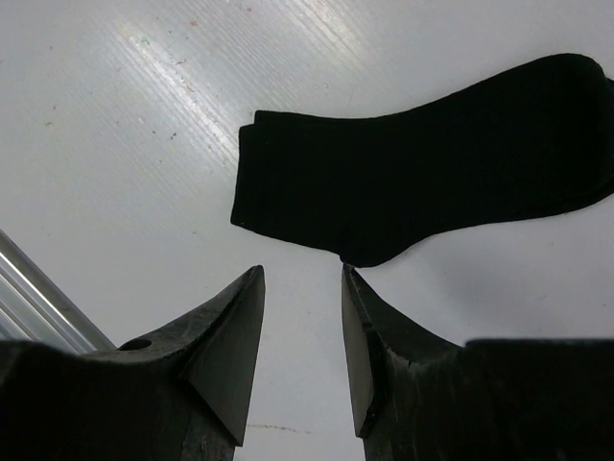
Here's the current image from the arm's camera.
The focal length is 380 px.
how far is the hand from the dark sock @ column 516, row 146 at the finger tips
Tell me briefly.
That's about 174 millimeters.
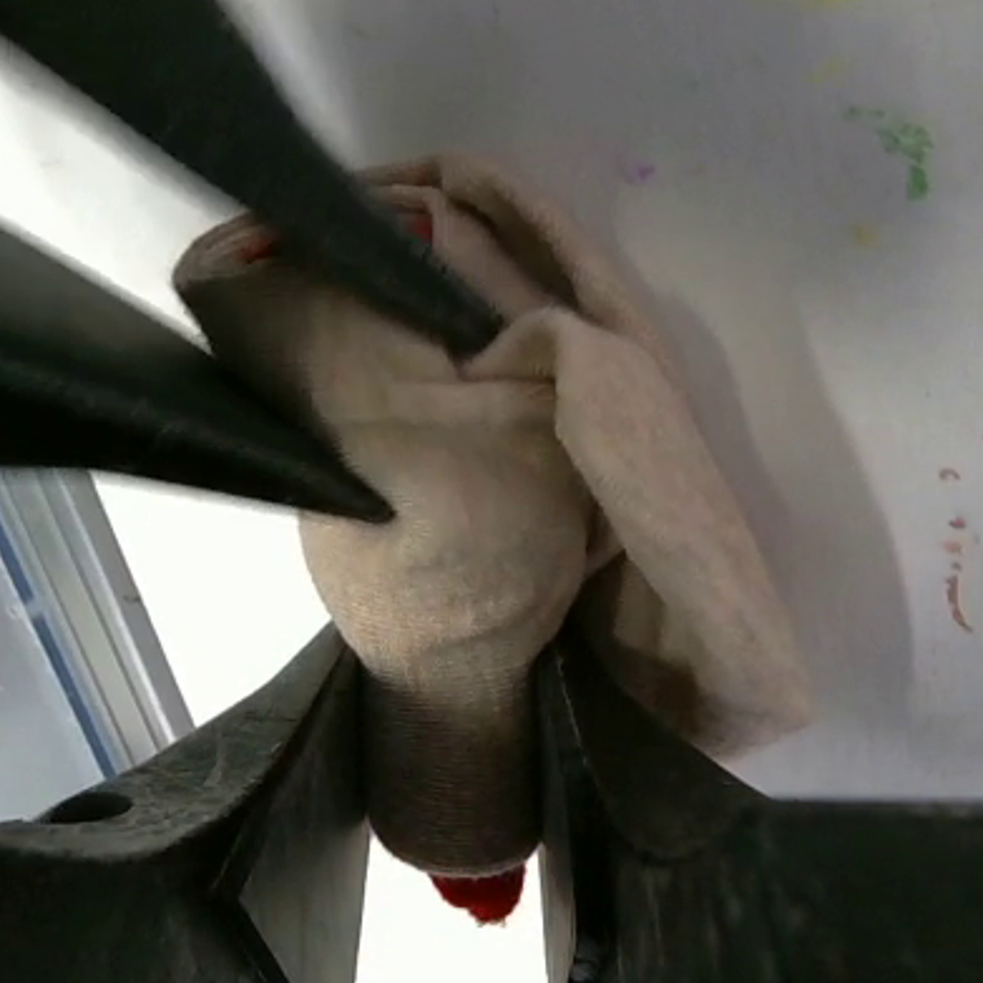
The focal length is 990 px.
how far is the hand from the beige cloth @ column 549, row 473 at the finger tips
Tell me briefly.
That's about 50 millimeters.
